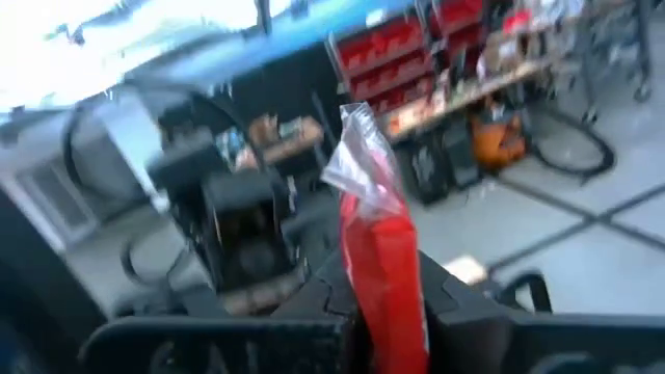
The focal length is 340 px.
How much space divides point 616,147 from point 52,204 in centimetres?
620.9

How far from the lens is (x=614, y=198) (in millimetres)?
2039

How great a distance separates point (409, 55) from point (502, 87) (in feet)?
4.81

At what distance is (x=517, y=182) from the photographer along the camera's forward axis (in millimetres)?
2669

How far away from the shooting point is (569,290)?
1597 millimetres

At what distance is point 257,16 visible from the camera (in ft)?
13.14

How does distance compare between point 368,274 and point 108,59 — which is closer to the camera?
point 368,274

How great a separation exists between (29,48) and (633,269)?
505.4cm

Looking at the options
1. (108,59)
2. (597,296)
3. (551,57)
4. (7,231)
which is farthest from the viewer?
(108,59)

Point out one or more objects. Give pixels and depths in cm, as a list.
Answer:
- red packet [384,271]: 6.0 cm

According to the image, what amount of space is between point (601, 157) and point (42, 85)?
525.5 centimetres

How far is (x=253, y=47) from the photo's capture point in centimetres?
425.9

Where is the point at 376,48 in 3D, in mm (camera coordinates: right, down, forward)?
(519, -1705, 4024)

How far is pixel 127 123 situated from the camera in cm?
451.4

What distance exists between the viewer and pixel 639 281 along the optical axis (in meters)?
1.49

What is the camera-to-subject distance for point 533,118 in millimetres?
3176

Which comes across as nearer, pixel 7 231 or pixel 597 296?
pixel 597 296

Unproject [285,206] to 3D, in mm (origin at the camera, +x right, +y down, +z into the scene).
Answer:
(-36, 12, 249)
